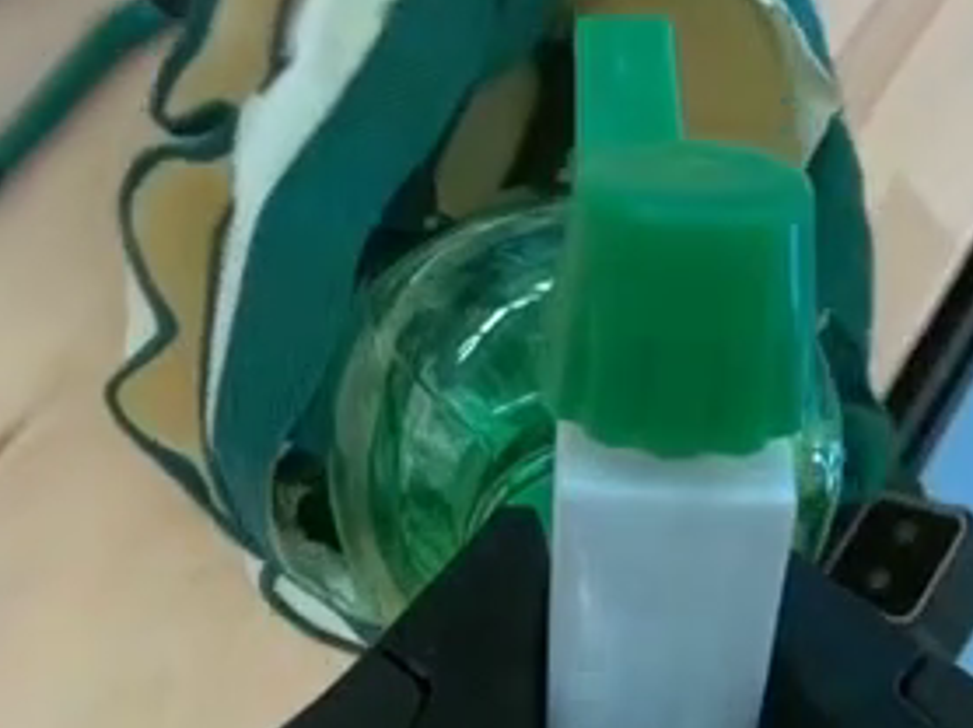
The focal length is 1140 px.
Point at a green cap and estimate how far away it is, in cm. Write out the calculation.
Pixel: (677, 365)
Edge pixels: (664, 456), (712, 145)
Size in the image = √((712 - 664)² + (456 - 145)²) = 315 px
Physical size ≈ 2.0 cm
Depth = focal length × physical size / size in the image = 1140 × 2.0 / 315 = 7.2 cm
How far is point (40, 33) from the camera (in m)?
0.295
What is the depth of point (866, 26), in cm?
41.3
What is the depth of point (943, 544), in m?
0.363
